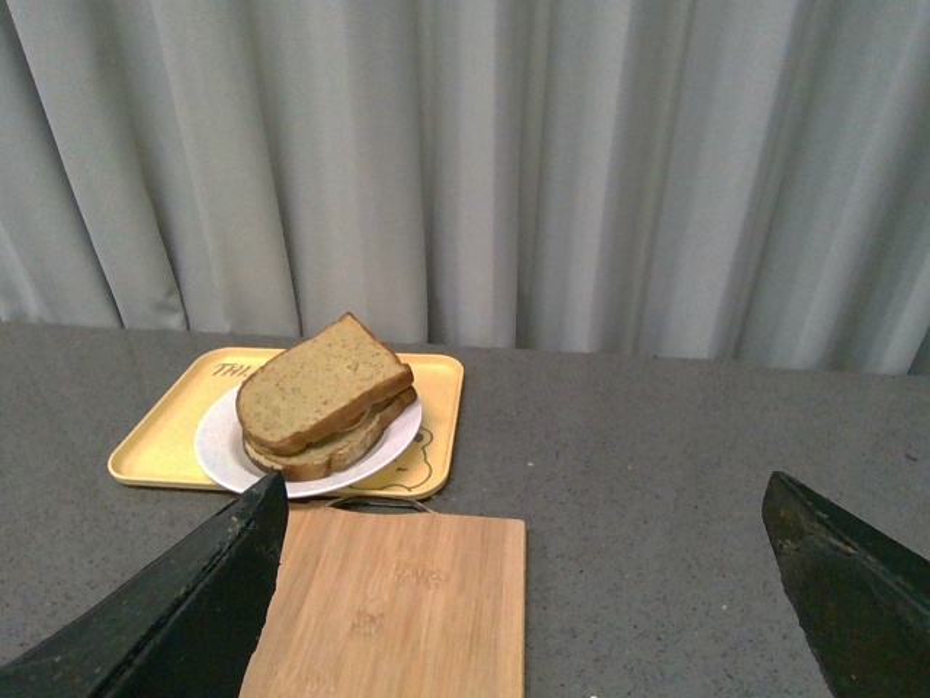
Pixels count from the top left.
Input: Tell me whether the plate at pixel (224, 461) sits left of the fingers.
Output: yes
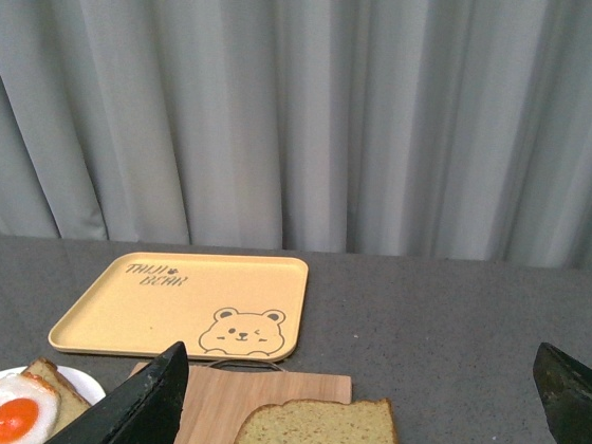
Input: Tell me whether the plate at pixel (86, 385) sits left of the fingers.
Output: yes
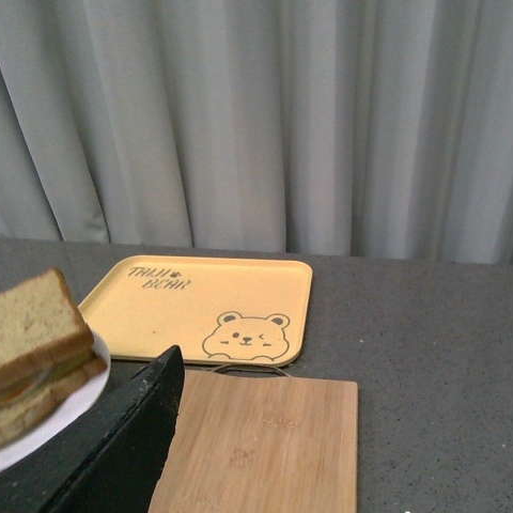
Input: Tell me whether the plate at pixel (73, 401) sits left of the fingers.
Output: yes
